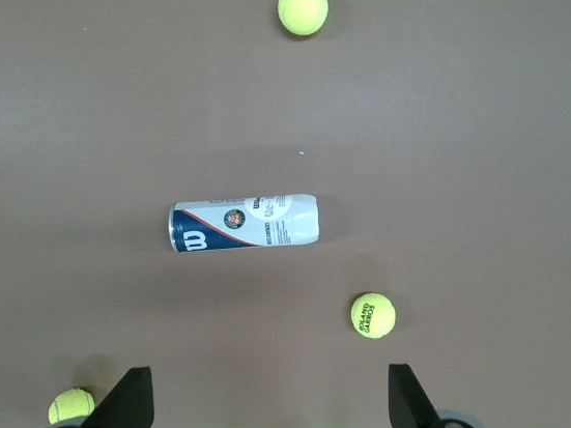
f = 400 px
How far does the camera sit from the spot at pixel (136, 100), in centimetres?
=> 61.5
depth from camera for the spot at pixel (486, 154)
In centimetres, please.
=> 60.8
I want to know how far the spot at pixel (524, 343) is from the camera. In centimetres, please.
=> 65.2
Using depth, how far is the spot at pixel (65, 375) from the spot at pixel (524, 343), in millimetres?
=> 785
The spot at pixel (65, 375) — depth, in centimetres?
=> 69.0
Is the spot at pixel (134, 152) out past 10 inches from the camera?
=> yep
